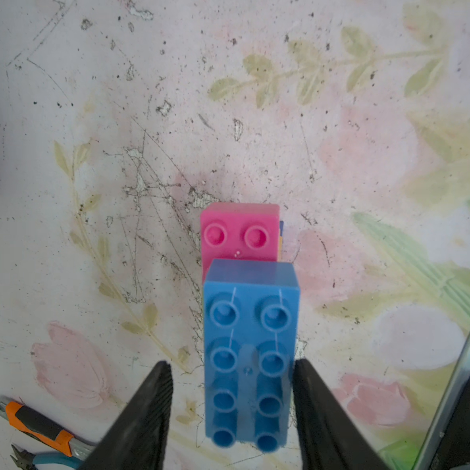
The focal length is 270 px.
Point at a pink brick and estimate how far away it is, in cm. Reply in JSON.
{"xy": [241, 234], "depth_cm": 10.4}
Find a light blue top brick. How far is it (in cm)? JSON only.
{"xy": [251, 357], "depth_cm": 9.1}
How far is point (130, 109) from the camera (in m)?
0.22
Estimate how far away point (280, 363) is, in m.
0.09
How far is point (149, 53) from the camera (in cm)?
21.0
